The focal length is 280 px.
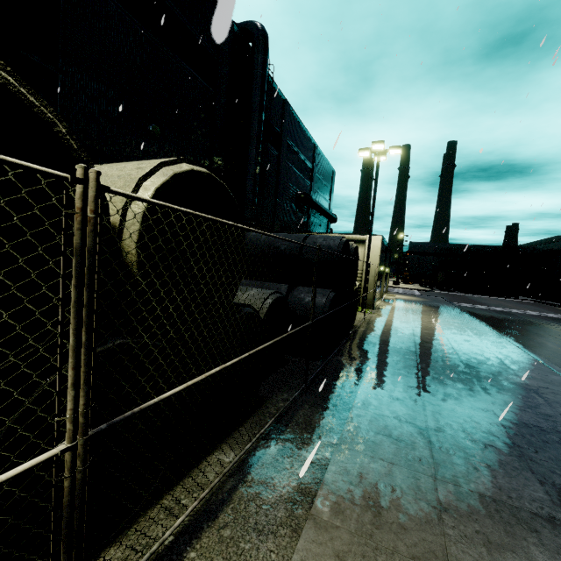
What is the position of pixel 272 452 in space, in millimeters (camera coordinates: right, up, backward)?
(-118, -2435, -3965)

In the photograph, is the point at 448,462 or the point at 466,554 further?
the point at 448,462

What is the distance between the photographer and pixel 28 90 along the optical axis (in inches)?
69.9

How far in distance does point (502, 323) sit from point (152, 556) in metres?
23.4

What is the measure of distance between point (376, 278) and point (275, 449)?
16523mm

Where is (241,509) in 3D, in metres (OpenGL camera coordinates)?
(-0.42, -2.46, -3.02)

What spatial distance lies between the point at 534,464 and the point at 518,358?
715cm

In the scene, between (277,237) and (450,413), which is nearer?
(277,237)

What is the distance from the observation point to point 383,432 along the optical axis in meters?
4.42

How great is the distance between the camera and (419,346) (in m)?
9.88

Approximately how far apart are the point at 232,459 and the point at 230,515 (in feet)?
2.73

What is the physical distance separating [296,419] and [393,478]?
70.4 inches

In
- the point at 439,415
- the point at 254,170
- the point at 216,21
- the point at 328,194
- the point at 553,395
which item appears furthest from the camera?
the point at 328,194

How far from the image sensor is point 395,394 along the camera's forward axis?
5.86 metres

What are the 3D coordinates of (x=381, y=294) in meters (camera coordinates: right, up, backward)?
(9.54, -1.28, -26.42)

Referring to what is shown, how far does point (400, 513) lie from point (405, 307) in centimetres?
1982

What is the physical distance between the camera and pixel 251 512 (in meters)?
3.00

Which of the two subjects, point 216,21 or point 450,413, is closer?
point 216,21

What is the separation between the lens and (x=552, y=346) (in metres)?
13.0

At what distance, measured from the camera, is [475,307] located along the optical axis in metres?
28.5

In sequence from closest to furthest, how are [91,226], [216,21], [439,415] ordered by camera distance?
[216,21]
[91,226]
[439,415]

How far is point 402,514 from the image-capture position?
9.66ft
